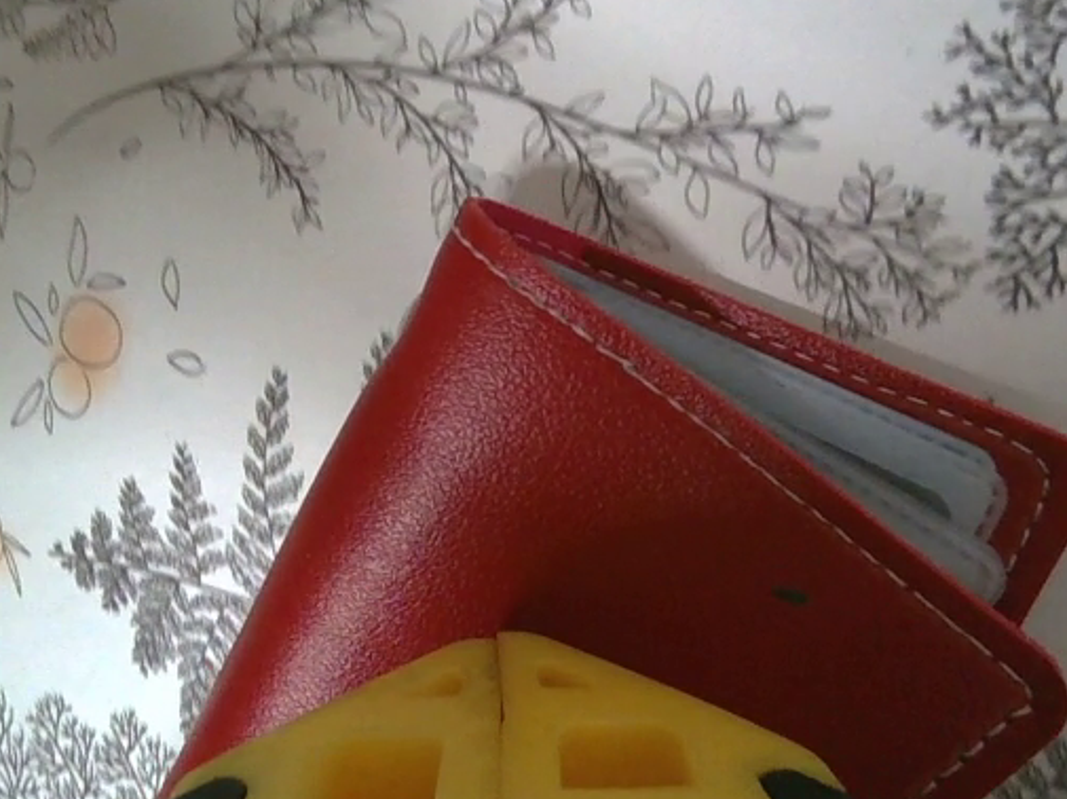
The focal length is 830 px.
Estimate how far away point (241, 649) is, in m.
0.105
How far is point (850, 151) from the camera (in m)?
0.091
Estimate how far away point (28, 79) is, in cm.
13.4
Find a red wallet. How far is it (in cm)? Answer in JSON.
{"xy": [598, 455], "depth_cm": 8.4}
